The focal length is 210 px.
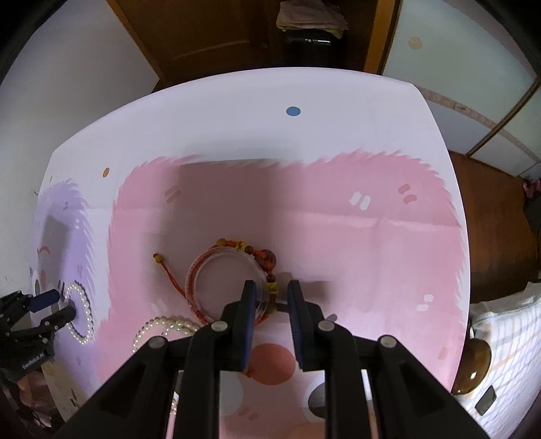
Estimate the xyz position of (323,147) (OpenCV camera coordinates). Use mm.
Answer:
(41, -67, 148)

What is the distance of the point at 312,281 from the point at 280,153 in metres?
0.097

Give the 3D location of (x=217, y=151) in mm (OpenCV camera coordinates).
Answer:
(-44, -67, 158)

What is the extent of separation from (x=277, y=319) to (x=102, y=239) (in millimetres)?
183

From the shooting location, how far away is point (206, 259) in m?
0.140

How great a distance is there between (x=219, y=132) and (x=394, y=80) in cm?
20.9

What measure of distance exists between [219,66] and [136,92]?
1.928ft

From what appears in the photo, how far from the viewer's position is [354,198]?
5.43 inches

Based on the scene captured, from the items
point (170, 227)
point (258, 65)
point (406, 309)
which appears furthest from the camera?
point (258, 65)

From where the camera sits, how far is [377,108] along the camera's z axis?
0.498 ft

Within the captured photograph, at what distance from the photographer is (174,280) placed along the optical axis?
140mm

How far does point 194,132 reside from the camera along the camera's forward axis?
0.166 m

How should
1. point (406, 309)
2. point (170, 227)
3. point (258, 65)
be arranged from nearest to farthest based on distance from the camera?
point (406, 309) < point (170, 227) < point (258, 65)

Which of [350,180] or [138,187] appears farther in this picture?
[138,187]

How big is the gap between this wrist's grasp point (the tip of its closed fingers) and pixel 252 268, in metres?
0.020

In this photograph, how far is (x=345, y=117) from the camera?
15.2 centimetres

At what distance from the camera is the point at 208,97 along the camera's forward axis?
17.4 cm

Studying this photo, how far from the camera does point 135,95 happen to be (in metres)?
0.903

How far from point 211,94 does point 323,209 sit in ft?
0.547

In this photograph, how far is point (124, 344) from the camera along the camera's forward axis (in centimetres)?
13.4

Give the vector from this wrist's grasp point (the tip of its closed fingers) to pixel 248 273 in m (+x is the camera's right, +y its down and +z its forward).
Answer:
(-0.016, -0.010, 0.006)

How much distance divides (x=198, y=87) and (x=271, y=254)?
0.658 ft

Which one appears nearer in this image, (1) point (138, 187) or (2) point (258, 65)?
(1) point (138, 187)

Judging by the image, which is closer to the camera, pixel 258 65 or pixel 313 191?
pixel 313 191

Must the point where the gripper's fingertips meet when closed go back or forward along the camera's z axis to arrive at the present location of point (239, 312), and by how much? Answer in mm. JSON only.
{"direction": "back", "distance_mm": 41}

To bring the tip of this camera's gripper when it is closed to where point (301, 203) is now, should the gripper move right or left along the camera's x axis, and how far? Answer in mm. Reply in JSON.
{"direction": "right", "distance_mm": 20}

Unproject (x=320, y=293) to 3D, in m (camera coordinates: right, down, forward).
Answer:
(0.032, 0.040, 0.128)
